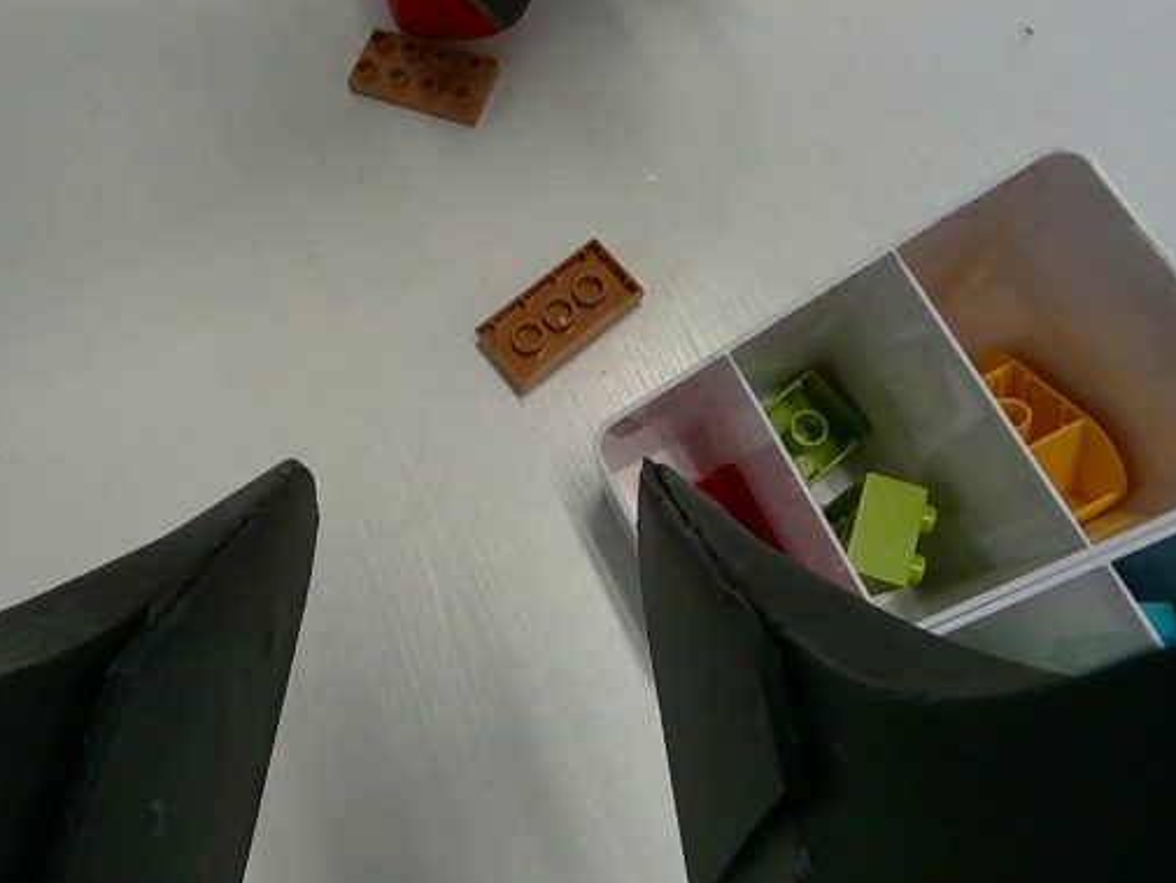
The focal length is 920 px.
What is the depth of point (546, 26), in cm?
42.7
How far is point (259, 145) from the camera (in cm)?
42.6
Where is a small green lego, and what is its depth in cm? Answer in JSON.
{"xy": [820, 427], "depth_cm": 33.3}
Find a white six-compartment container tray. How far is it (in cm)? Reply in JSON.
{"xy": [1037, 271], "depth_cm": 27.0}
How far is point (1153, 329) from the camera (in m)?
0.238
